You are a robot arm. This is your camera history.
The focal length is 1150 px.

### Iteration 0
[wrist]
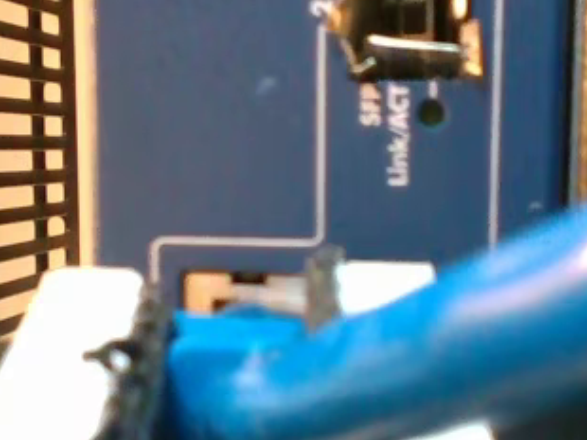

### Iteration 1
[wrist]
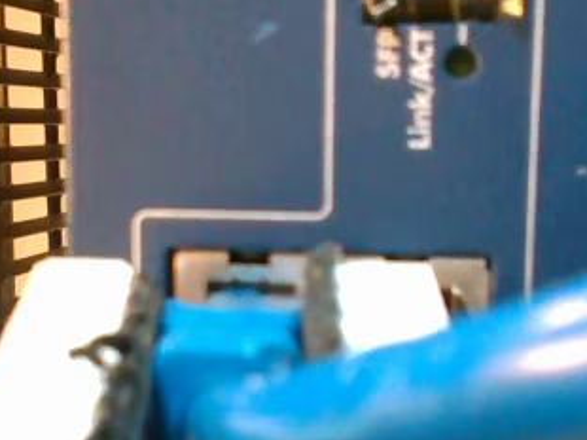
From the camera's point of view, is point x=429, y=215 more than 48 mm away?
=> Yes
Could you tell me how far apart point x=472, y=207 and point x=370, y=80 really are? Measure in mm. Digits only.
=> 13
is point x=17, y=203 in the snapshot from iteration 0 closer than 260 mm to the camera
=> No
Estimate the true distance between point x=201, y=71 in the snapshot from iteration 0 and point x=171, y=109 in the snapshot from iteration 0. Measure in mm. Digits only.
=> 5
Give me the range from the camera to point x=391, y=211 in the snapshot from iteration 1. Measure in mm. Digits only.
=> 95
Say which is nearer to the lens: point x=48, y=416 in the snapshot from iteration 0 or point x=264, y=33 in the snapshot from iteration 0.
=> point x=48, y=416 in the snapshot from iteration 0
